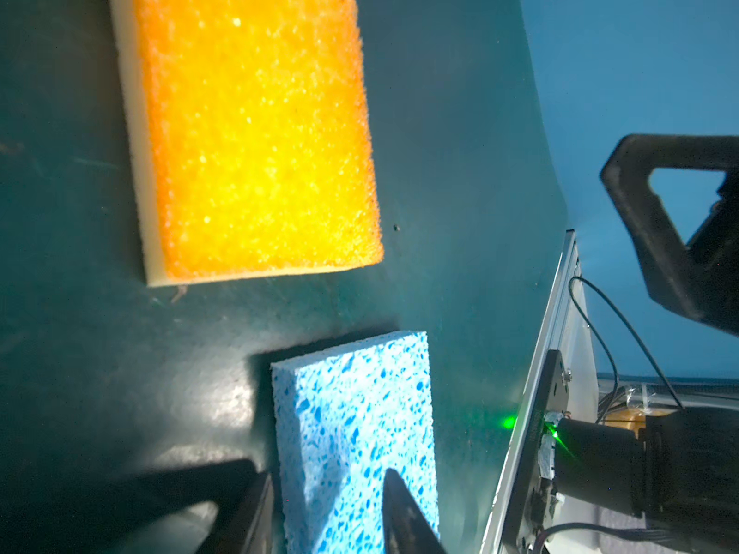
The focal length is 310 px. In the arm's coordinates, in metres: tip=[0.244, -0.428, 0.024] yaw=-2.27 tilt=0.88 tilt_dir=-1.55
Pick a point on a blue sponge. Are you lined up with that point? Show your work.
Blue sponge: at (350, 432)
Going straight down, the gripper lands at: (319, 482)
Gap right in the picture ≈ 0.014 m
Gap up in the picture ≈ 0.012 m
Picture right, in the arm's axes = (cos(yaw), sin(yaw)) = (cos(-2.27), sin(-2.27)) = (-0.644, -0.765)
Picture up, in the arm's axes = (-sin(yaw), cos(yaw)) = (0.765, -0.644)
Move = gap right × picture right + gap up × picture up = 0.014 × (-0.644, -0.765) + 0.012 × (0.765, -0.644) = (0.000, -0.018) m
Target = tip + move = (0.244, -0.428) + (0.000, -0.018) = (0.244, -0.446) m
Distance to move = √(0.000² + (-0.018)²) = 0.018 m
Lined up (within 0.02 m)? 0.018 < 0.02, so yes
